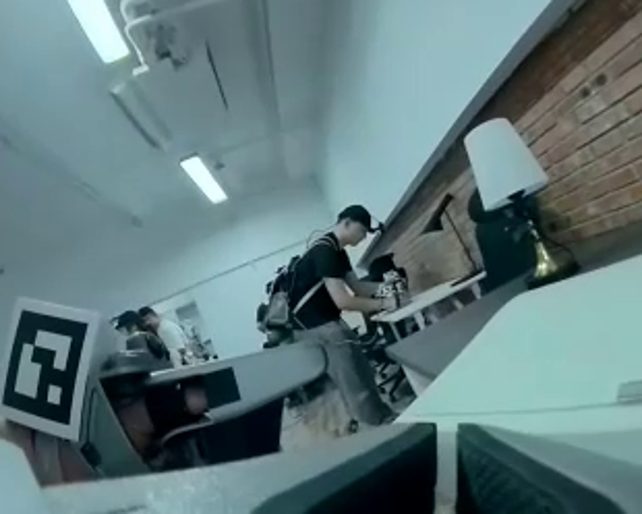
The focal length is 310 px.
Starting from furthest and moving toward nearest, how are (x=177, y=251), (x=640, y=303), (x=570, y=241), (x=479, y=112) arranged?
(x=177, y=251)
(x=479, y=112)
(x=570, y=241)
(x=640, y=303)

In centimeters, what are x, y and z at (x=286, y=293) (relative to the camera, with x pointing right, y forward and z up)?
(-20.1, 189.8, -20.8)

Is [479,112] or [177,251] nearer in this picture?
[479,112]

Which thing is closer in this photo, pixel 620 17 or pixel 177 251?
pixel 620 17

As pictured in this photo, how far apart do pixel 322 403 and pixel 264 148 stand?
3177mm

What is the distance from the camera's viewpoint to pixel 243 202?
5.020 metres

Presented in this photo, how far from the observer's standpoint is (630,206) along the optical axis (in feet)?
1.995

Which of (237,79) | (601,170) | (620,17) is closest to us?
(620,17)

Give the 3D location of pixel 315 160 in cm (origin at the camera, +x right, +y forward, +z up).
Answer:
(-11.9, 475.2, 142.5)

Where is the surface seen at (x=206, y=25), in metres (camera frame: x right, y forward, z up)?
(-1.004, 2.252, 1.726)

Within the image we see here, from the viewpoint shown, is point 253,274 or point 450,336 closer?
point 450,336

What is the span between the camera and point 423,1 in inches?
42.81

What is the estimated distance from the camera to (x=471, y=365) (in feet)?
0.605

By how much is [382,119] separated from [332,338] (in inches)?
55.08

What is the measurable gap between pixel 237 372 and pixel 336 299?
161.0 centimetres

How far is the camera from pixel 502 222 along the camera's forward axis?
1.132 m

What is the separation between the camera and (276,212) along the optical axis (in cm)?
501.1

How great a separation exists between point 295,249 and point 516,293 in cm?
437.0

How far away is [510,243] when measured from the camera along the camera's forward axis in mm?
1087

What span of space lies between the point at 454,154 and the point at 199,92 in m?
2.215

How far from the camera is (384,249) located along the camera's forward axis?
344.7 cm

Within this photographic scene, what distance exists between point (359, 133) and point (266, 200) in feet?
9.243

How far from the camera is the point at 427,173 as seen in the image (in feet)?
5.798
